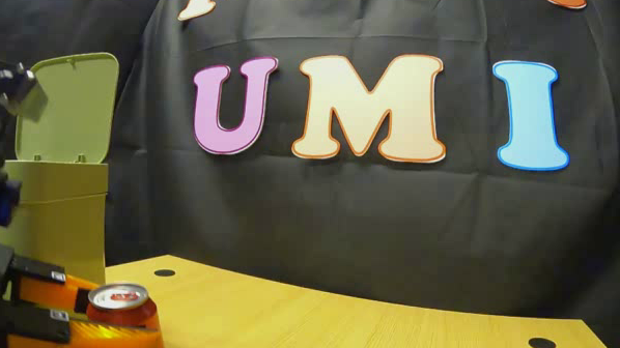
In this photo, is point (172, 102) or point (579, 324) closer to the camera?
point (579, 324)

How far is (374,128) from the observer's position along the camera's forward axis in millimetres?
760

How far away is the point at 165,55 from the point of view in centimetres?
107.9

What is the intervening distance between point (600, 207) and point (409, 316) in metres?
0.503

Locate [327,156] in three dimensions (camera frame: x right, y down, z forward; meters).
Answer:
(0.040, -0.048, 0.801)

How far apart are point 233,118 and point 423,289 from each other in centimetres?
69.4

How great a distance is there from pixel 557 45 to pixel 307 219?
0.801 meters

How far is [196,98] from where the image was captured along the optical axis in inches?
39.35

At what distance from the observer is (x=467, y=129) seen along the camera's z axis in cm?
67.6

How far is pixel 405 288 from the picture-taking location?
0.685 meters

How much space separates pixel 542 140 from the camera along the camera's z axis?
602 mm

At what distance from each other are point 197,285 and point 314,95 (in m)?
0.586

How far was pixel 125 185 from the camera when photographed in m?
1.058

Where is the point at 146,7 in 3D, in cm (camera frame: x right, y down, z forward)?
(-63.4, -80.4, 110.5)

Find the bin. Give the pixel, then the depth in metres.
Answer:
[57,193], 0.285 metres

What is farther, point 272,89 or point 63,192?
point 272,89

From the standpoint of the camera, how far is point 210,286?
0.718 meters

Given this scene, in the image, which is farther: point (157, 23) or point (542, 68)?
point (157, 23)
